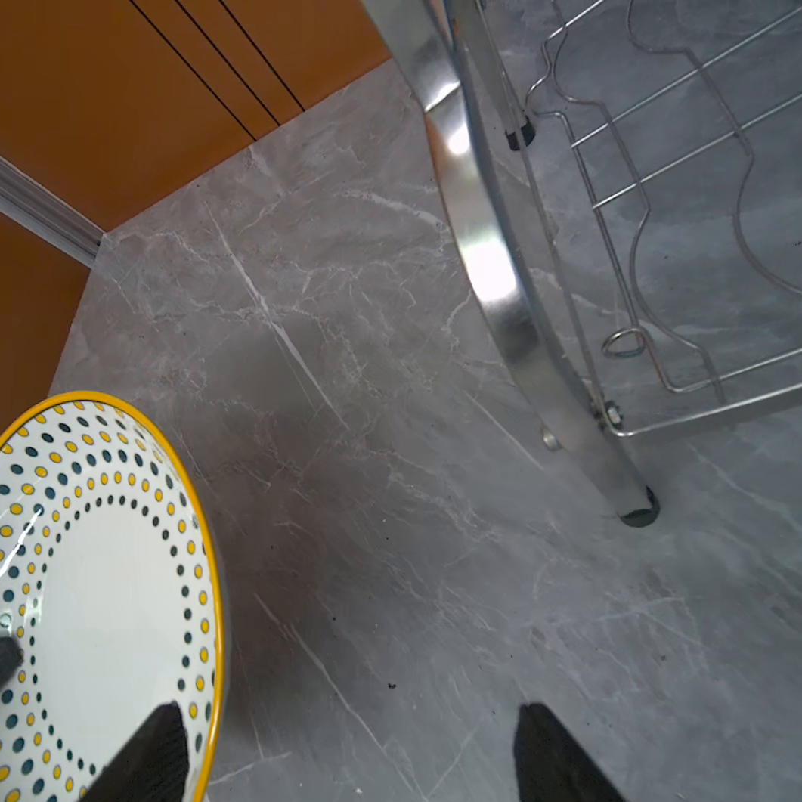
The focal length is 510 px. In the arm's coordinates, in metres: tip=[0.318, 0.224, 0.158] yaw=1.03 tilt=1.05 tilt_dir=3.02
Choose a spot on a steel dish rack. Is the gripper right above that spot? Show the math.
Steel dish rack: pixel (490, 258)
Spot straight below the gripper: (577, 722)
Error right in the image ≈ 0.035 m (as if seen from straight overhead; perspective puts the point's pixel left of the landing spot)
Error up in the image ≈ 0.093 m
Image right, in the arm's axes = (cos(yaw), sin(yaw)) = (cos(1.03), sin(1.03)) = (0.515, 0.857)
Image up, in the arm's axes = (-sin(yaw), cos(yaw)) = (-0.857, 0.515)
Move = error right × image right + error up × image up = 0.035 × (0.515, 0.857) + 0.093 × (-0.857, 0.515) = (-0.062, 0.078) m
Goal = tip + move = (0.318, 0.224) + (-0.062, 0.078) = (0.256, 0.302) m
Distance to move = √((-0.062)² + 0.078²) = 0.100 m
Lined up (within 0.02 m)? 0.100 ≥ 0.02, so no
